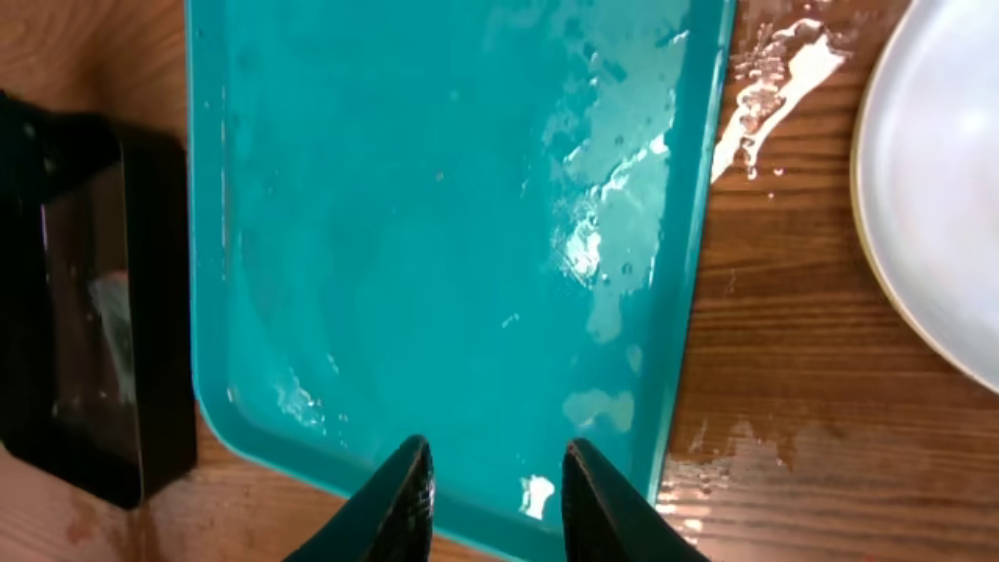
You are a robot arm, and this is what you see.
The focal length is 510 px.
The lateral shift required before the jaws line up with the pale plate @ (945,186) is 158mm right.
Seen from the wrist camera, the tray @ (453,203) is offset from the fingertips by 22mm left.
Aiming the end effector at the pale plate requires, in the camera image, a move up.
Depth-wise, along the approach, the tray lies in front of the fingers by 181mm.
To be level with the pale plate, the gripper must still advance 103mm.
